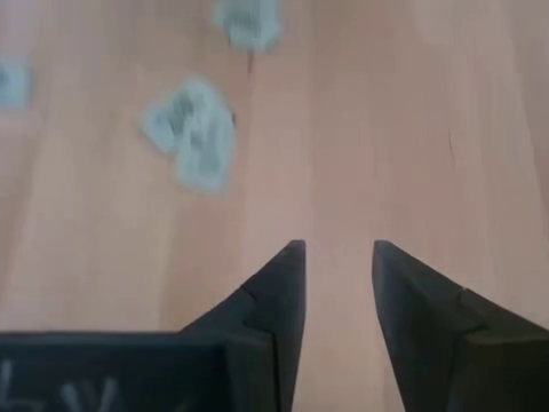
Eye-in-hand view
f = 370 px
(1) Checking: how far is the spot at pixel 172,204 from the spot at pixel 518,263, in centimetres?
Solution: 25.7 cm.
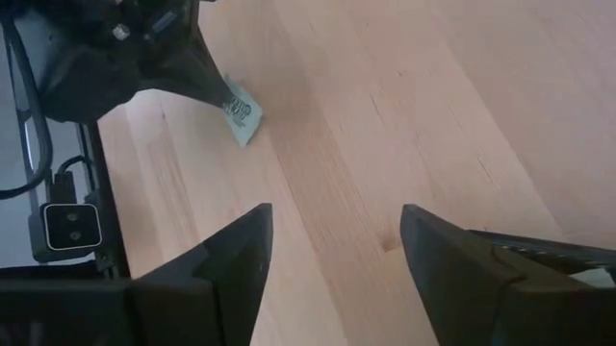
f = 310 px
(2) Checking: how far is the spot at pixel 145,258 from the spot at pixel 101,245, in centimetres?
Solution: 4.5 cm.
